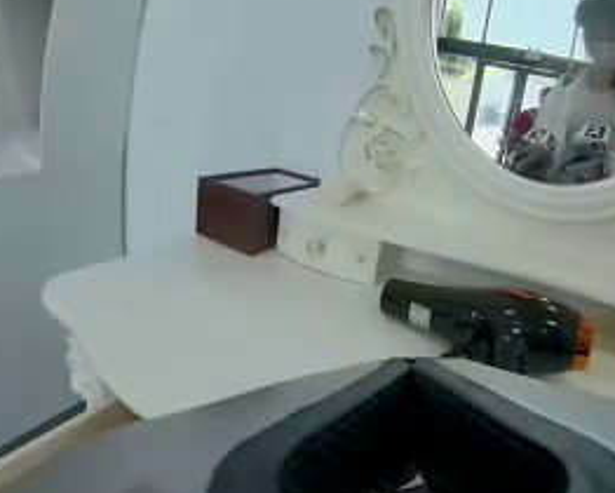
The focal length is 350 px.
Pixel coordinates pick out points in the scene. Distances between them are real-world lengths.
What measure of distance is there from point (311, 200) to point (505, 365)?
0.361m

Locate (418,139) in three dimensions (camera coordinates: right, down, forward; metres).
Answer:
(0.168, -0.164, 0.508)

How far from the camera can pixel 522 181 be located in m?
0.437

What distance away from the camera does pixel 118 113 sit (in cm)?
91.5

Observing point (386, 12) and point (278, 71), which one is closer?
point (386, 12)

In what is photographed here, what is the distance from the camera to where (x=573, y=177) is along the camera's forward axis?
0.412m

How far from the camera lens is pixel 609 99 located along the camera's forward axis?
0.357 meters

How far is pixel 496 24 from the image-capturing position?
41.7cm

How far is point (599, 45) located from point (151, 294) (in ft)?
2.274

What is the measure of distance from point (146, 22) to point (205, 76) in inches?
12.31

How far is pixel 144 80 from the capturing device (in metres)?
0.889

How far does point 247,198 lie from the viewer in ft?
1.759

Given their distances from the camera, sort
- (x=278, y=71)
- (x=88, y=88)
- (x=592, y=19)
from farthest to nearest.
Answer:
(x=88, y=88)
(x=278, y=71)
(x=592, y=19)

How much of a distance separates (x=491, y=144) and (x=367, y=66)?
245 millimetres

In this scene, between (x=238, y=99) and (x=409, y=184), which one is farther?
(x=238, y=99)

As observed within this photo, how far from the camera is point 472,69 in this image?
456mm

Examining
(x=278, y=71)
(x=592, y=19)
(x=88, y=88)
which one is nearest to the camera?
(x=592, y=19)

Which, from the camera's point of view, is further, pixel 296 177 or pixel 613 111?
pixel 296 177

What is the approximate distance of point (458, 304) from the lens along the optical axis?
35.4cm

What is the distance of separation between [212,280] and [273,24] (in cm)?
49.9

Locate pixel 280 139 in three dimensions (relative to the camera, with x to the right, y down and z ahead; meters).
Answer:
(-0.057, -0.205, 0.679)

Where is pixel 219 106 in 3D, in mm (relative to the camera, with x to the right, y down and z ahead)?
(-202, -298, 753)

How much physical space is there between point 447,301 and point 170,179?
0.767 meters
